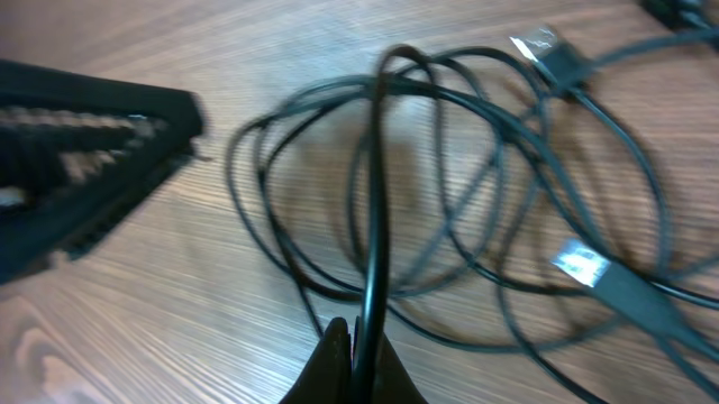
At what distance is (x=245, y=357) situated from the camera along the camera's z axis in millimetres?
250

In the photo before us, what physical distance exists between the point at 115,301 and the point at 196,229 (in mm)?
149

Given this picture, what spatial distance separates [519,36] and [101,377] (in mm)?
461

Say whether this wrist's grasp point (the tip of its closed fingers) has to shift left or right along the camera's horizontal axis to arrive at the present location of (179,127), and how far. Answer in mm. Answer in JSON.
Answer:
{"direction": "left", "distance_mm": 64}

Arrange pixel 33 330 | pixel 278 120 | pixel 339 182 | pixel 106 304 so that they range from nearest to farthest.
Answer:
pixel 339 182 → pixel 278 120 → pixel 106 304 → pixel 33 330

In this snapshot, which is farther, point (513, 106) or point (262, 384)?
point (262, 384)

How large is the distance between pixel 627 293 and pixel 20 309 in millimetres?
657

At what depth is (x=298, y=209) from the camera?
0.22 metres

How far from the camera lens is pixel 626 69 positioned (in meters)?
0.14

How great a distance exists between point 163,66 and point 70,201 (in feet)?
0.73

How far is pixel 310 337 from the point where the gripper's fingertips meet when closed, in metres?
0.14

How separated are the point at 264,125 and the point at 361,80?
0.245ft

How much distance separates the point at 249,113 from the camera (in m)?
0.24

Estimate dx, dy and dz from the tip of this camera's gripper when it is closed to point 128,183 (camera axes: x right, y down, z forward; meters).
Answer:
(-0.076, -0.041, 0.027)

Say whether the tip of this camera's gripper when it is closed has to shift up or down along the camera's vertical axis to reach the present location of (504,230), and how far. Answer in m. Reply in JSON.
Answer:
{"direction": "up", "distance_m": 0.022}

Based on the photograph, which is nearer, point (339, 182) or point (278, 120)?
point (339, 182)

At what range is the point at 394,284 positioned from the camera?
0.616 ft

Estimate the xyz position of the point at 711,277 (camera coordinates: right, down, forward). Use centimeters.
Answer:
(12.2, 2.6, 12.4)

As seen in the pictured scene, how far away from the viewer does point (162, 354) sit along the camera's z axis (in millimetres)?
304

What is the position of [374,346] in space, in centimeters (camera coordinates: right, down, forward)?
(0.4, 2.9, 7.3)

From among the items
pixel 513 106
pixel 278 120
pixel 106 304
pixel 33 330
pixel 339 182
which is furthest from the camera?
pixel 33 330

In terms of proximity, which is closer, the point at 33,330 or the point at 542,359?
the point at 542,359

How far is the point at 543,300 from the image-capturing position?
0.15 metres

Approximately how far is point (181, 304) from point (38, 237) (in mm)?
204

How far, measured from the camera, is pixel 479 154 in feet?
0.54

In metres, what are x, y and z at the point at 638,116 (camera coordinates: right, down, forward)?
(0.104, -0.031, 0.133)

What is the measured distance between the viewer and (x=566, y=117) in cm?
14.5
